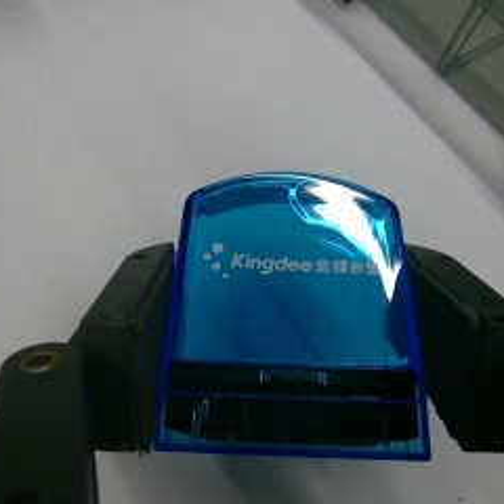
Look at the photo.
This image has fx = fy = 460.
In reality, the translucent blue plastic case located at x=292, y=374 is 4 centimeters wide.
